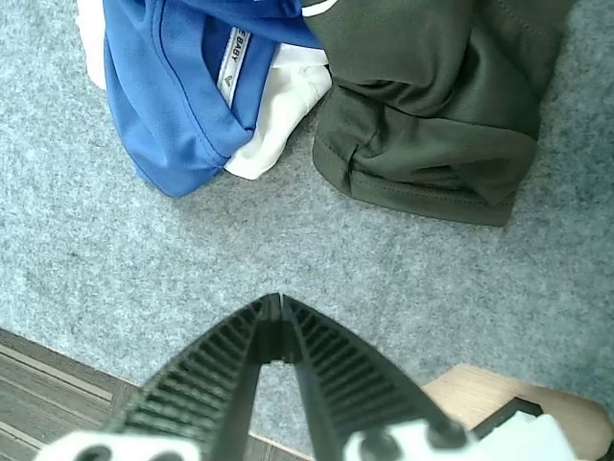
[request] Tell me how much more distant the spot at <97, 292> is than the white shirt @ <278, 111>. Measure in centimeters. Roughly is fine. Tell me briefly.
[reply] 7 centimetres behind.
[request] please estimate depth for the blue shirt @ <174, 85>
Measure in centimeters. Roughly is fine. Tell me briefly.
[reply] Roughly 22 centimetres.
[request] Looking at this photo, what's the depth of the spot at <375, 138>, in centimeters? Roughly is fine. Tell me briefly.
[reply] Roughly 23 centimetres from the viewpoint.
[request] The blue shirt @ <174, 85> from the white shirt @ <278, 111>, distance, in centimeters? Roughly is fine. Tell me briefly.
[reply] About 5 centimetres apart.
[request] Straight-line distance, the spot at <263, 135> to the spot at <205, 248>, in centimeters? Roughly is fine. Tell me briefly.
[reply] Roughly 9 centimetres.
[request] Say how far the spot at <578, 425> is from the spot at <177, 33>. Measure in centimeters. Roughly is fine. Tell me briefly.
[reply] Straight line: 29 centimetres.
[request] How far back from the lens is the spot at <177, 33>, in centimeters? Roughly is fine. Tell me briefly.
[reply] Around 21 centimetres.
